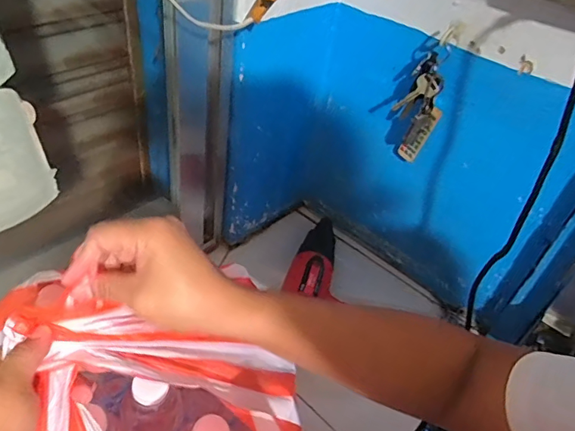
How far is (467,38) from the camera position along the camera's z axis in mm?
582

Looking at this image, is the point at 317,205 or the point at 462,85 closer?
the point at 462,85

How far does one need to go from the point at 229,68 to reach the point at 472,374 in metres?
0.447

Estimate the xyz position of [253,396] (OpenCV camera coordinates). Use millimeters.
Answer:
(-28, 150, 377)

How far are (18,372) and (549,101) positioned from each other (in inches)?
23.48

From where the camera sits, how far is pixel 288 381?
0.413 meters

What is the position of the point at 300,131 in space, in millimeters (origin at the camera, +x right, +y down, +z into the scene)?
(21, -138, 750)

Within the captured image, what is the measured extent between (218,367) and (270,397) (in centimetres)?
5.3

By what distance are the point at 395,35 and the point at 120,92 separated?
1.622 ft

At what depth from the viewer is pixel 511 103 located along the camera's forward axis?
0.578m

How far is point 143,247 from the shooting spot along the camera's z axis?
0.998ft

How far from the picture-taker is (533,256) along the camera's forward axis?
0.644m

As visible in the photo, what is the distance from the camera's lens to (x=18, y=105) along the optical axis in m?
0.434

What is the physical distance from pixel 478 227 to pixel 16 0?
2.401 feet

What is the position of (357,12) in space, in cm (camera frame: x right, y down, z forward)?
(10.0, -29.3, 66.7)

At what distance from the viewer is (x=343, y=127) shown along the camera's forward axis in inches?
29.78

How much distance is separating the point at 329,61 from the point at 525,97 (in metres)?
0.290

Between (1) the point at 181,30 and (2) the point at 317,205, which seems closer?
(1) the point at 181,30

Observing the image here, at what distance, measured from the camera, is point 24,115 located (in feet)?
1.455

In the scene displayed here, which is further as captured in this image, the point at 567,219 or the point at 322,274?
the point at 322,274

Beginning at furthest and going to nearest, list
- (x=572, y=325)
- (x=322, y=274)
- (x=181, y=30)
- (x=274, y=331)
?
(x=322, y=274)
(x=572, y=325)
(x=181, y=30)
(x=274, y=331)

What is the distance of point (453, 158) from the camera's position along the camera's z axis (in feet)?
2.161

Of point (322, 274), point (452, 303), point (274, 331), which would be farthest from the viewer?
point (452, 303)
